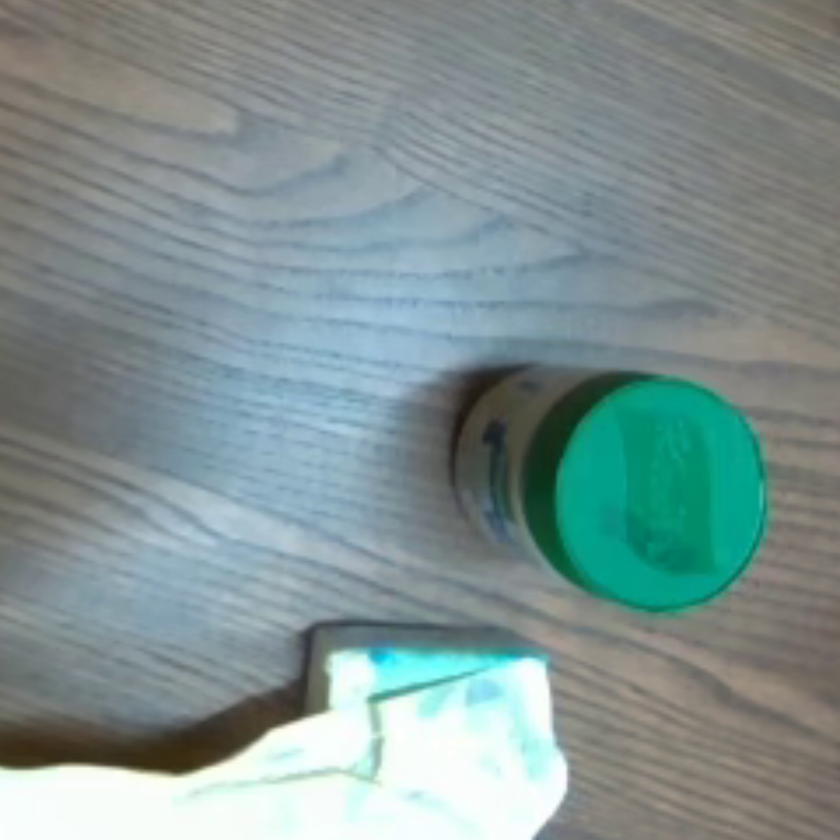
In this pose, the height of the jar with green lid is 3.4 inches.
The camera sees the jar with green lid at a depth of 12.3 inches.
